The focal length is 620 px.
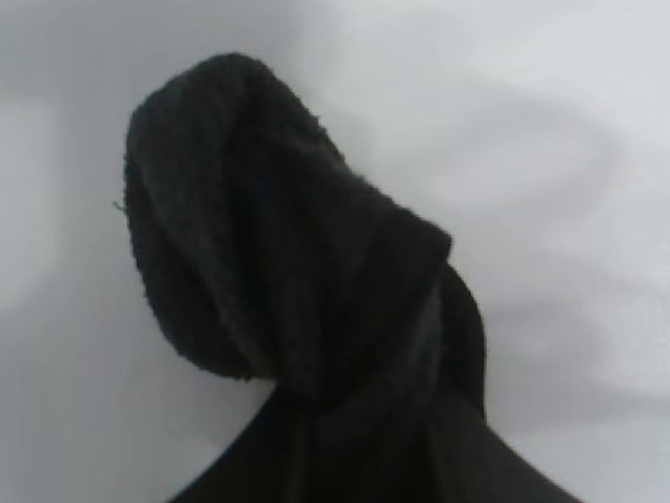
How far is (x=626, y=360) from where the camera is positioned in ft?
0.38

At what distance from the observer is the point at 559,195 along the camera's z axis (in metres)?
0.12

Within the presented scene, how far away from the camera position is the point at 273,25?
125mm

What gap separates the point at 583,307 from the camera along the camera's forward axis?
0.12 meters

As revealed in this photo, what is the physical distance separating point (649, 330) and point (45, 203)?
4.88 inches

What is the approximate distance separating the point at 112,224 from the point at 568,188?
9.3 cm

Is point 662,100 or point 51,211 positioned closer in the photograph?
point 662,100

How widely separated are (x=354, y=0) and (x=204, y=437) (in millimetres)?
93

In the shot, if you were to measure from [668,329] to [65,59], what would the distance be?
132 mm

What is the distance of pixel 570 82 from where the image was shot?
11.5 cm

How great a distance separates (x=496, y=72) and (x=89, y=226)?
8.9 cm

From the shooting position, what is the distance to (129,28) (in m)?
0.13

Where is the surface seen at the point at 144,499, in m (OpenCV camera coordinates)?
(-0.039, 0.051, 0.132)

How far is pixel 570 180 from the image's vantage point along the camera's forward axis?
115 mm

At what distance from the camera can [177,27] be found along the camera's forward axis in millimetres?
129

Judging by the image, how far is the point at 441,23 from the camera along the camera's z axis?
0.12 meters

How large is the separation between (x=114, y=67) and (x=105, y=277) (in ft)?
0.14

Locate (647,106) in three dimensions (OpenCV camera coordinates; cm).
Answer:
(5.7, -2.6, 11.3)

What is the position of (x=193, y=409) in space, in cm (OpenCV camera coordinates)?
(-2.9, 3.3, 13.2)
